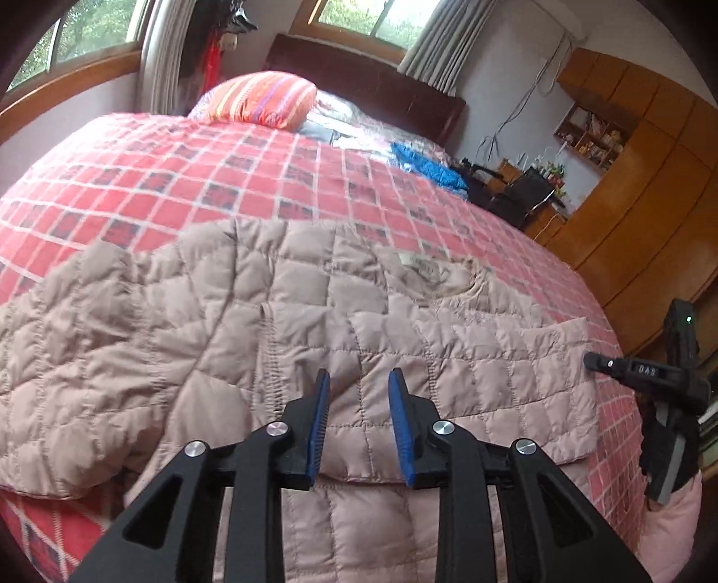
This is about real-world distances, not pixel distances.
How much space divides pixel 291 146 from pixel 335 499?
1.564ft

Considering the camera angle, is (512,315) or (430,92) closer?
(512,315)

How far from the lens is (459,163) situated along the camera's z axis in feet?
6.955

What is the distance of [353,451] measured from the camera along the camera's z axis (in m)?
0.146

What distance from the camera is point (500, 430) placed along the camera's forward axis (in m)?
0.197

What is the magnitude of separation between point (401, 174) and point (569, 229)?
69.49 inches

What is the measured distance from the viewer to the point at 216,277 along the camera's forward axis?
0.178 meters

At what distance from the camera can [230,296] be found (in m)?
0.173

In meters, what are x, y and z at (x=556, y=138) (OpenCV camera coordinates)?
(1.999, -1.694, 1.843)

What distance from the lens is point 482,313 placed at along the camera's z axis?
0.283m

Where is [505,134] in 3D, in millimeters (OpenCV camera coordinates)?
(1410, -1647, 1983)

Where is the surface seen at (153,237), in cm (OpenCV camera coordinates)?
(-19.1, -6.5, 20.1)

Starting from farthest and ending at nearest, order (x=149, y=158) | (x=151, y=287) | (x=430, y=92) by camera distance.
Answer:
(x=430, y=92)
(x=149, y=158)
(x=151, y=287)

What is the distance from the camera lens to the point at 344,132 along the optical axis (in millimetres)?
1417

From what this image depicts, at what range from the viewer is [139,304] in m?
0.136

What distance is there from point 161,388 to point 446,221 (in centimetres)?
43.4

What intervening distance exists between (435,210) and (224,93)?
1115 millimetres

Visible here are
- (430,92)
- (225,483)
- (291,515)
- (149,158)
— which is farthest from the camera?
(430,92)

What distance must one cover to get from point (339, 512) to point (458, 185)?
159.2cm

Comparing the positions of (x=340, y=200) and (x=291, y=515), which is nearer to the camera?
(x=291, y=515)

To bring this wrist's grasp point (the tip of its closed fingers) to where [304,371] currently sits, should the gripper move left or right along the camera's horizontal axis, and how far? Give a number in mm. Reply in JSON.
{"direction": "left", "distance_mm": 33}

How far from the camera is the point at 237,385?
0.139 m

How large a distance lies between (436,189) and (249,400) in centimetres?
52.3

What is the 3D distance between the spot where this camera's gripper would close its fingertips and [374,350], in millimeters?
68

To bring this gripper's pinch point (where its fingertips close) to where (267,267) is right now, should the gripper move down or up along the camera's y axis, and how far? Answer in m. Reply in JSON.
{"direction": "up", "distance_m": 0.065}

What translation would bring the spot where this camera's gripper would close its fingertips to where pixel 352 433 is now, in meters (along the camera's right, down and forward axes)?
(-0.003, 0.041, 0.023)

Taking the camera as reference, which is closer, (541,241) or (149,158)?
(149,158)
